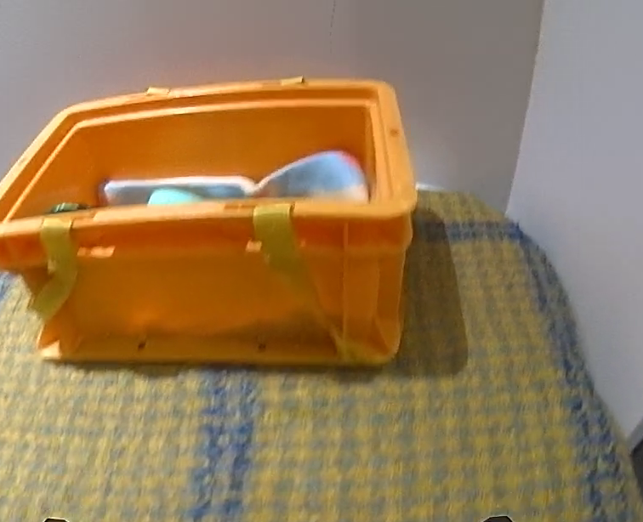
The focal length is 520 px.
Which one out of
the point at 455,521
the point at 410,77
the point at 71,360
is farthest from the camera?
the point at 410,77

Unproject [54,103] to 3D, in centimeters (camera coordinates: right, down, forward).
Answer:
(-26.7, -17.5, 47.6)

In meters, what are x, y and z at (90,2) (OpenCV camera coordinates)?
(-0.207, -0.256, 0.421)

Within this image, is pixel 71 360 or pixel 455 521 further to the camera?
pixel 71 360

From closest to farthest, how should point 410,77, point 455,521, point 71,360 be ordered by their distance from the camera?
1. point 455,521
2. point 71,360
3. point 410,77

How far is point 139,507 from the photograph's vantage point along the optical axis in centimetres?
28.6

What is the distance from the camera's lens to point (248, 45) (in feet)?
1.563

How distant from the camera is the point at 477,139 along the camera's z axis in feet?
1.825

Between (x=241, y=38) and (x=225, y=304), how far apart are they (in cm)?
27.5

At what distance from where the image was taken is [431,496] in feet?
0.975

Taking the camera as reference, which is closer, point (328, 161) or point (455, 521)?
point (455, 521)

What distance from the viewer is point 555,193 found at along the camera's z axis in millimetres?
476

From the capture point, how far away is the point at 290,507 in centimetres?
29.3

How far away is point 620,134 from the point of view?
1.182 feet

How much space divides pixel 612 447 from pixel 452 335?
0.504 feet

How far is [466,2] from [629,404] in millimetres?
390

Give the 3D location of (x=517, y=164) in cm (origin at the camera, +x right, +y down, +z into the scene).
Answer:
(22.3, -11.7, 56.8)

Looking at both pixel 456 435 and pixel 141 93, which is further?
pixel 141 93

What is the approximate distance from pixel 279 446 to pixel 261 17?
14.99 inches

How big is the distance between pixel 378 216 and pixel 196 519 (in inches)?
8.20

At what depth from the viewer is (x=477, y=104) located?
1.746 ft

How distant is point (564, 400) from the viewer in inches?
13.84

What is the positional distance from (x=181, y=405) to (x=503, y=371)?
23.9cm
